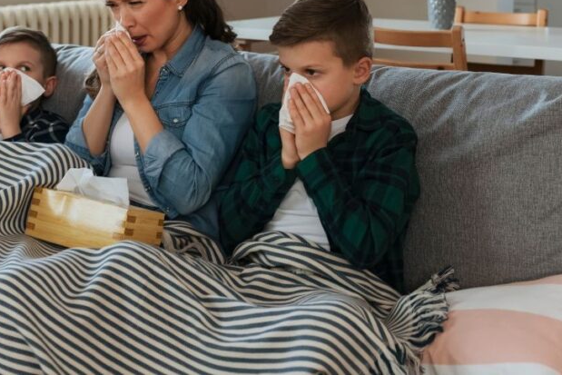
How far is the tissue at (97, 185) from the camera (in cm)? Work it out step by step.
Edge pixels: (57, 184), (129, 204)
Actual size ≈ 13.8 cm
Size in pixels = √((129 − 57)² + (204 − 184)²) = 75 px
Focal length ≈ 970 px
Distance from the camera = focal length × actual size ÷ size in pixels = 970 × 13.8 ÷ 75 = 178.5 cm
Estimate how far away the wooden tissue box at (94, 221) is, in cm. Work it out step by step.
Edge pixels: (27, 211), (162, 240)
Actual size ≈ 24.2 cm
Size in pixels = √((162 − 27)² + (240 − 211)²) = 138 px
Distance from the camera = focal length × actual size ÷ size in pixels = 970 × 24.2 ÷ 138 = 170.1 cm
